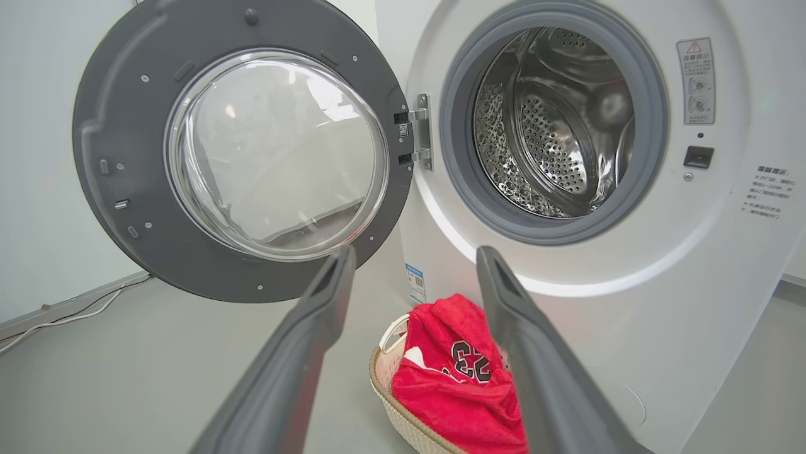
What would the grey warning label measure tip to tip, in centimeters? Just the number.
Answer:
8.2
